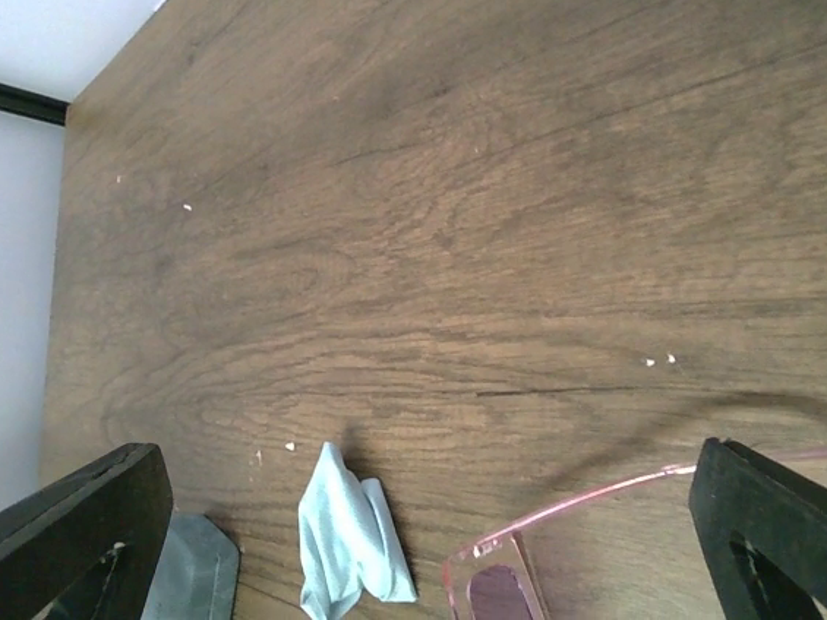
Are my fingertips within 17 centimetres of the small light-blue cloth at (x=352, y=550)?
no

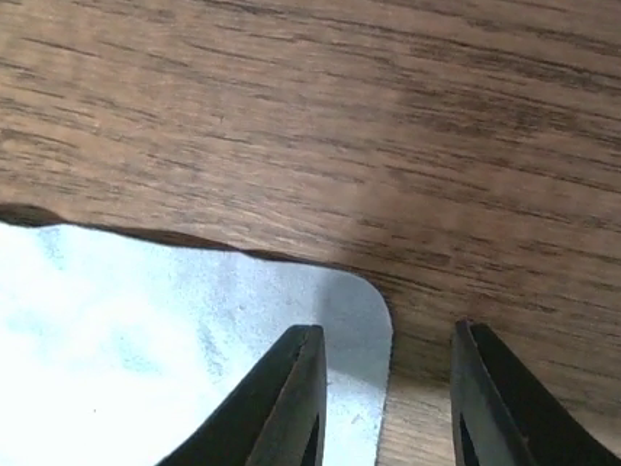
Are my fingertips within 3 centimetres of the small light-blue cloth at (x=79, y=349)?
no

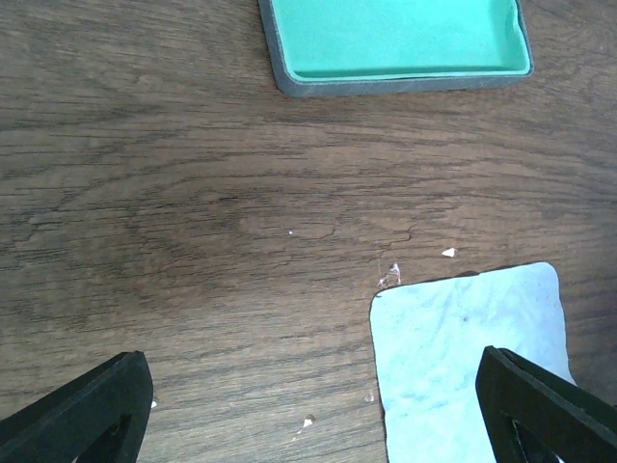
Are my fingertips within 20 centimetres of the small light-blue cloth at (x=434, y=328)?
yes

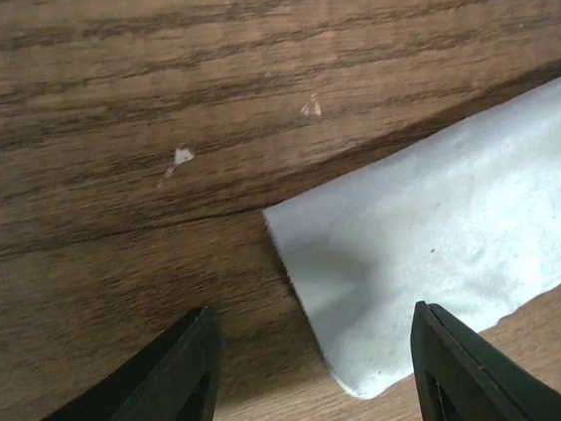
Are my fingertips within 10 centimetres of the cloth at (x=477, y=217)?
yes

